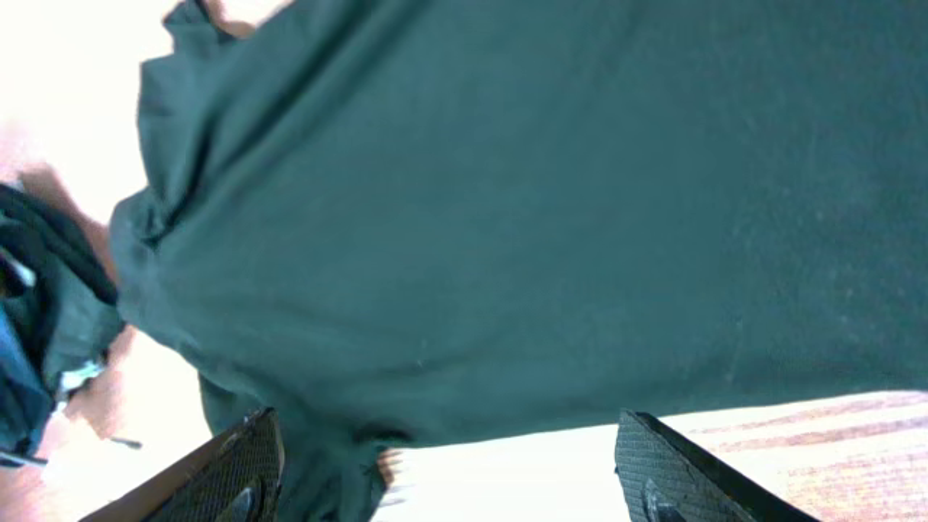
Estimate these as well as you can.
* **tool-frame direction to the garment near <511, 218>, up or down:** down
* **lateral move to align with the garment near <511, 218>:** right: 31 millimetres
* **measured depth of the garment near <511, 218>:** 301 millimetres
